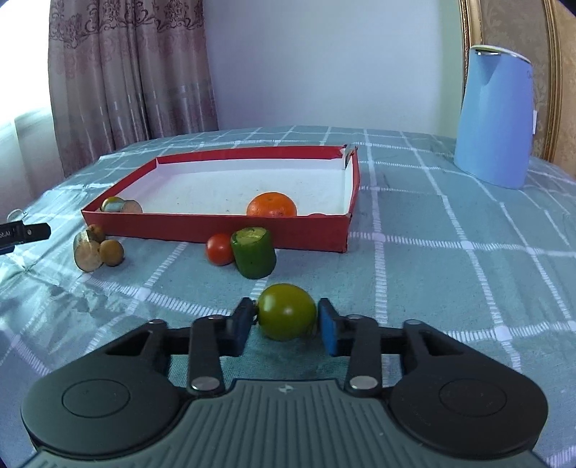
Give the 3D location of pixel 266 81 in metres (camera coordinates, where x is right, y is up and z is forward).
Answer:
(-0.085, 0.749, 1.119)

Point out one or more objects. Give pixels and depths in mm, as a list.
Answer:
- cucumber chunk (253, 257): 196 mm
- red tomato (219, 248): 211 mm
- blue kettle (493, 119): 291 mm
- red box (215, 230): 228 mm
- green tomato (286, 311): 125 mm

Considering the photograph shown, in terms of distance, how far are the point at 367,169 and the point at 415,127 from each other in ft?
2.528

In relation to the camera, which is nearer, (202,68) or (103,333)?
(103,333)

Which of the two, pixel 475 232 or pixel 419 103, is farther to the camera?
pixel 419 103

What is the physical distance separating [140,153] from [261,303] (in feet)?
2.098

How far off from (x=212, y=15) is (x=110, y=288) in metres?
1.471

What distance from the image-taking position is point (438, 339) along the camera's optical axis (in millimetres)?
72

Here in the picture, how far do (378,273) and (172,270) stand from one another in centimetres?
16.9

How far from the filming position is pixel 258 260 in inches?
7.80

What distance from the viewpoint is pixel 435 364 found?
5.8 centimetres

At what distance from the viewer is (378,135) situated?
549 millimetres

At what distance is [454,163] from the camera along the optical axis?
401 millimetres

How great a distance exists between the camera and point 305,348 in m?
0.143

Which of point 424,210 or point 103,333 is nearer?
point 103,333

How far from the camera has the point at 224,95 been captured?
126.1 centimetres

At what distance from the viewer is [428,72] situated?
2.538 ft

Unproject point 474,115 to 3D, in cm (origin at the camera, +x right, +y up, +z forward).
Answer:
(31.0, 20.3, 32.3)
